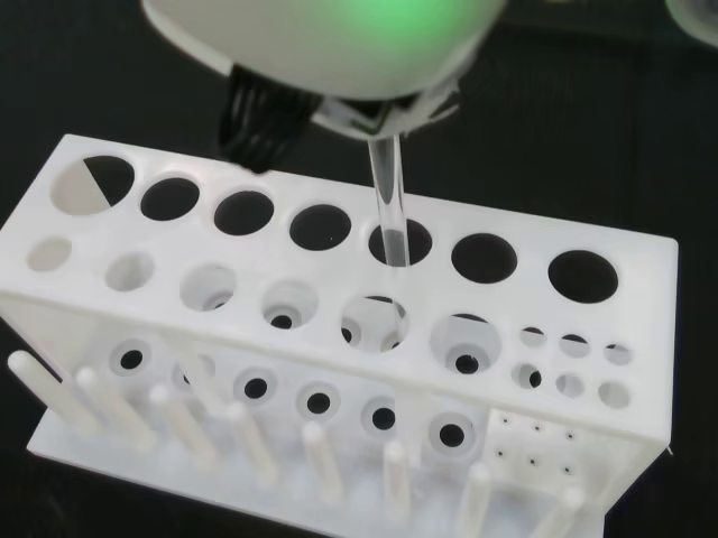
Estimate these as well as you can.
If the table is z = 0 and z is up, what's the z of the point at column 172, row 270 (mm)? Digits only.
86
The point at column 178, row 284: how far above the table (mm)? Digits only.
86
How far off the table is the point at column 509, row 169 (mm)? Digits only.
0
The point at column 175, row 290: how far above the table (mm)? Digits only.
86
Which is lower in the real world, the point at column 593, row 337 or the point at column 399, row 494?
point at column 399, row 494
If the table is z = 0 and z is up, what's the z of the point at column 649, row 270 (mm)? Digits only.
86
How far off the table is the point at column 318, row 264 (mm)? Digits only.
86
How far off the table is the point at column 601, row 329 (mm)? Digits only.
85
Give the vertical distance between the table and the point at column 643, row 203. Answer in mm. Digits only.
0
